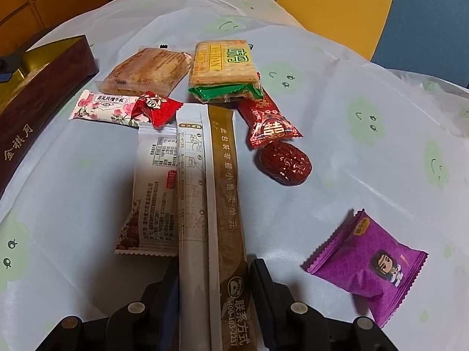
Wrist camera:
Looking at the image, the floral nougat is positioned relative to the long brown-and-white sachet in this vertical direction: up.
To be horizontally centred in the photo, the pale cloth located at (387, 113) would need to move left.
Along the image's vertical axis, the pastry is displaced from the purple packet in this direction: up.
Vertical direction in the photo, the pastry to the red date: down.
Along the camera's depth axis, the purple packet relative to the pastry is closer.
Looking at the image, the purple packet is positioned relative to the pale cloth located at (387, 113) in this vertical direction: down.
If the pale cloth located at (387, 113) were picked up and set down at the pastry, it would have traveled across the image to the left.
